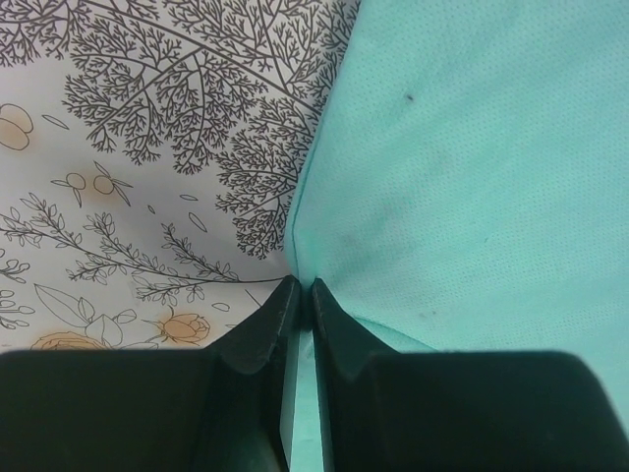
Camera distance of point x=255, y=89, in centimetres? 11.5 cm
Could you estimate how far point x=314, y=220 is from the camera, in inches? 5.4 in
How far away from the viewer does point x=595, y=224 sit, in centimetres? 14.1 cm
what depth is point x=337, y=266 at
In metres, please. 0.148 m
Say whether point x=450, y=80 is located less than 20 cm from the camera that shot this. yes
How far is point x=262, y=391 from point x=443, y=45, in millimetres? 103 mm
